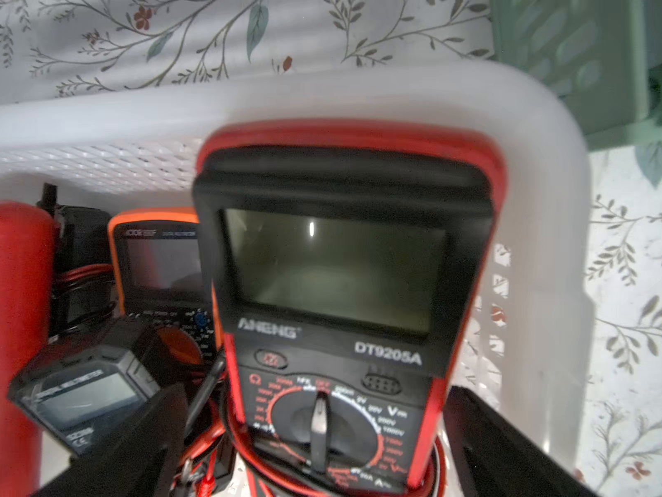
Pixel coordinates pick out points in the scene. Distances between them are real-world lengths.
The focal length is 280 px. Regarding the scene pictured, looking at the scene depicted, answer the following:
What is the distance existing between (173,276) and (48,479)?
16.6 cm

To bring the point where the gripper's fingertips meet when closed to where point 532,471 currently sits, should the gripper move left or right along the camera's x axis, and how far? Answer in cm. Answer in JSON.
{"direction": "right", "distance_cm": 4.7}

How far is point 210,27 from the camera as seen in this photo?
7.52 inches

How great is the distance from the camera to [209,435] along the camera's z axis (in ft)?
0.473

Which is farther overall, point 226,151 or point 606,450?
point 606,450

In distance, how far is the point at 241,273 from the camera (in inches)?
3.51

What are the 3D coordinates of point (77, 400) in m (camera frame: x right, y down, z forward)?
(-0.125, 0.070, 0.132)

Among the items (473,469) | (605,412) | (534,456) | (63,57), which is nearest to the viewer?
(534,456)

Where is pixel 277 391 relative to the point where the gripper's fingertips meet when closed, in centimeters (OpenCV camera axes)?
(-1.7, 0.1, 1.0)

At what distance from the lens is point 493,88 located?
0.247ft

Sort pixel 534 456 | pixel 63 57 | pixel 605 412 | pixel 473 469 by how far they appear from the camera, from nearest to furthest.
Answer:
pixel 534 456 < pixel 473 469 < pixel 605 412 < pixel 63 57

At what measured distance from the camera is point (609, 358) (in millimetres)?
183

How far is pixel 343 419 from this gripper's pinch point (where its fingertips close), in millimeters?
16

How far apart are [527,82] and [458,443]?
10.2 cm

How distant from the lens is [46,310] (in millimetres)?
158

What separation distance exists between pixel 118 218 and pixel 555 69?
0.233 metres

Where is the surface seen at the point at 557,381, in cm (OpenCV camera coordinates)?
(6.7, 3.7, 8.7)

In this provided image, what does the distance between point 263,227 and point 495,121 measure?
0.070 m

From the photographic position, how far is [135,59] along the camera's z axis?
0.668 ft

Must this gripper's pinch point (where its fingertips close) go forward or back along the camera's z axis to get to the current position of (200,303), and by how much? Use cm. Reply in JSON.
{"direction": "forward", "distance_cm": 7.6}

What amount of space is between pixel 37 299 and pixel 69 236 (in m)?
0.039

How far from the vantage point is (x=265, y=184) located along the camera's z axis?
0.247ft

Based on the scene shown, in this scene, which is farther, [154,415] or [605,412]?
[605,412]

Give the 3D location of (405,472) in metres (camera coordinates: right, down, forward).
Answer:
(0.028, 0.081, 0.111)

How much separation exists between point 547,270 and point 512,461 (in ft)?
0.153

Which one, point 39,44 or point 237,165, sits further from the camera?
point 39,44

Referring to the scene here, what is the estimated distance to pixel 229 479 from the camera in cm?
16.9
